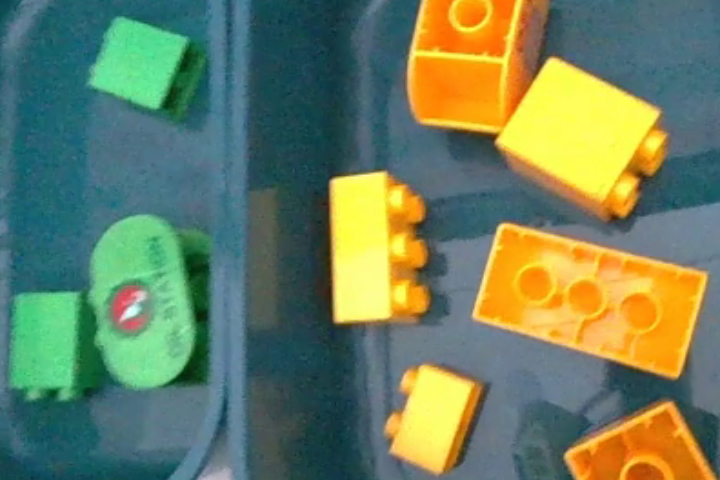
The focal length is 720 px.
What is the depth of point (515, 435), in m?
0.239
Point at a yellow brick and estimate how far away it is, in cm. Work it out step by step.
Pixel: (584, 139)
Edges: (521, 104), (650, 174)
Size in pixels = √((650 − 521)² + (174 − 104)²) = 147 px
Physical size ≈ 4.7 cm
Depth = focal length × physical size ÷ size in pixels = 720 × 4.7 ÷ 147 = 23.0 cm
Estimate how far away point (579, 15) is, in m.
0.250
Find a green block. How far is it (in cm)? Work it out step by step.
Pixel: (148, 66)
Edges: (102, 48), (197, 85)
Size in pixels = √((197 − 102)² + (85 − 48)²) = 102 px
Physical size ≈ 4.3 cm
Depth = focal length × physical size ÷ size in pixels = 720 × 4.3 ÷ 102 = 30.4 cm
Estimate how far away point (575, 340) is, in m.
0.218
